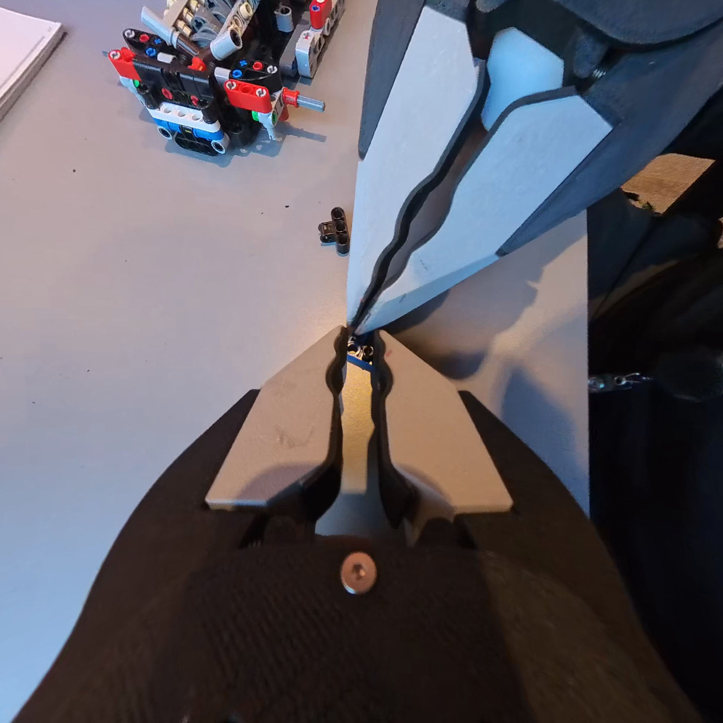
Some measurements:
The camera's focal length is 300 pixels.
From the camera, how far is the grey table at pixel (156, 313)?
approx. 6.1 in
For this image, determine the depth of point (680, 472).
approx. 6.1 in
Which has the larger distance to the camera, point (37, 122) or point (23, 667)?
point (37, 122)
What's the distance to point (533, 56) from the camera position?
approx. 3.6 in
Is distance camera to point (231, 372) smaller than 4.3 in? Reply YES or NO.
NO
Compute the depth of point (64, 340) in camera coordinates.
approx. 5.9 in
